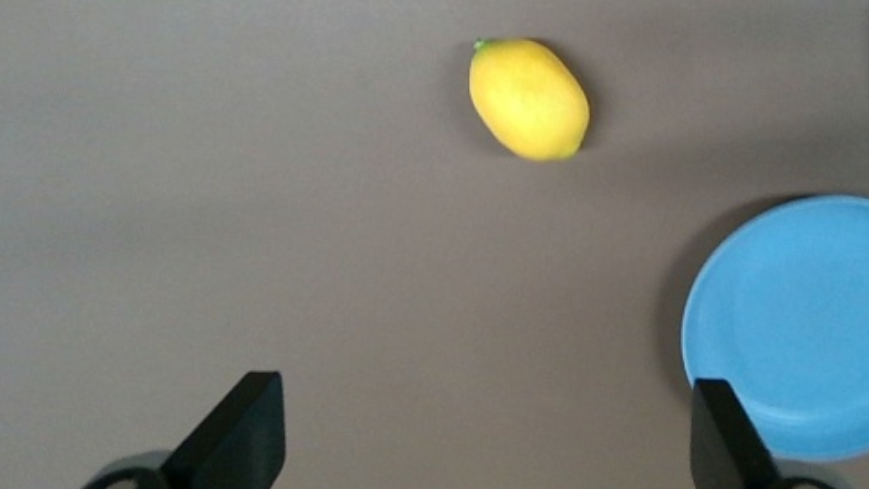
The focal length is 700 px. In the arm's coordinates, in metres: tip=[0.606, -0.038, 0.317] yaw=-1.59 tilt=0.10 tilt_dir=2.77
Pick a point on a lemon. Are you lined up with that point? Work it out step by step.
Lemon: pixel (533, 104)
Where the gripper would land: (534, 153)
Offset right in the image ~ 0.002 m
Offset up in the image ~ 0.041 m
Image right, in the arm's axes = (cos(yaw), sin(yaw)) = (cos(-1.59), sin(-1.59)) = (-0.019, -1.000)
Image up, in the arm's axes = (-sin(yaw), cos(yaw)) = (1.000, -0.019)
Move = offset right * image right + offset up * image up = 0.002 * (-0.019, -1.000) + 0.041 * (1.000, -0.019) = (0.041, -0.003) m
Goal = tip + move = (0.606, -0.038) + (0.041, -0.003) = (0.647, -0.041) m
Length of the move = sqrt(0.041**2 + (-0.003)**2) = 0.041 m
Lined up (within 0.02 m)? 0.041 >= 0.02, so no
